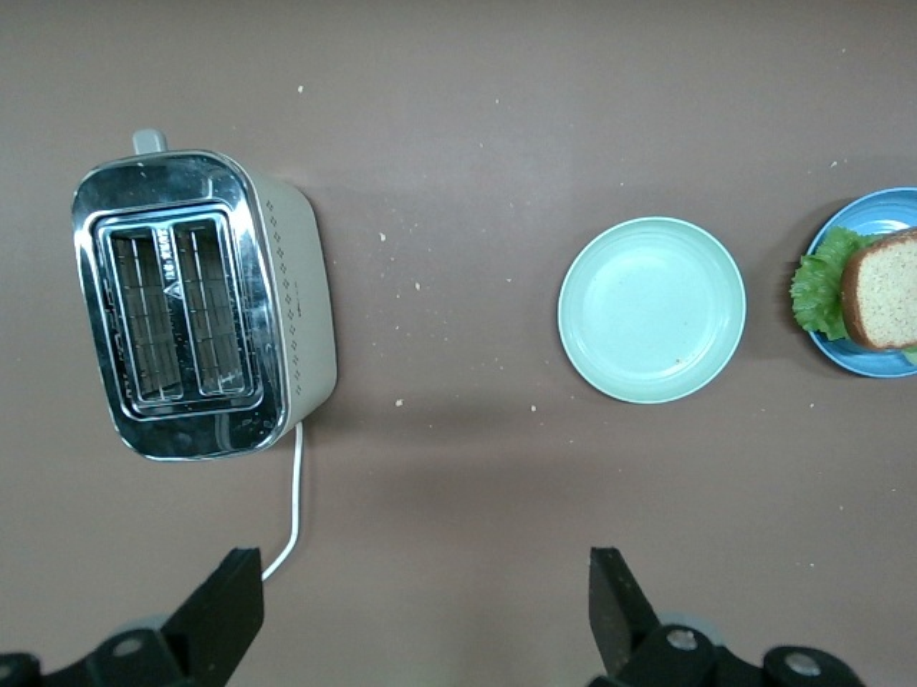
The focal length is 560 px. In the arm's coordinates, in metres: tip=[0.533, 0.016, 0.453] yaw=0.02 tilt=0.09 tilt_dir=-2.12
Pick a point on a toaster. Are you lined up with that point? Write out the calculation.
Toaster: at (202, 264)
Going straight down, the gripper lands at: (473, 339)
Error right in the image ≈ -0.222 m
Error up in the image ≈ 0.089 m
Image right, in the arm's axes = (cos(yaw), sin(yaw)) = (cos(0.02), sin(0.02)) = (1.000, 0.020)
Image up, in the arm's axes = (-sin(yaw), cos(yaw)) = (-0.020, 1.000)
Move = error right × image right + error up × image up = -0.222 × (1.000, 0.020) + 0.089 × (-0.020, 1.000) = (-0.224, 0.085) m
New position = tip + move = (0.533, 0.016) + (-0.224, 0.085) = (0.309, 0.101) m
Distance to move = √((-0.224)² + 0.085²) = 0.240 m
Lined up (within 0.02 m)? 0.240 ≥ 0.02, so no
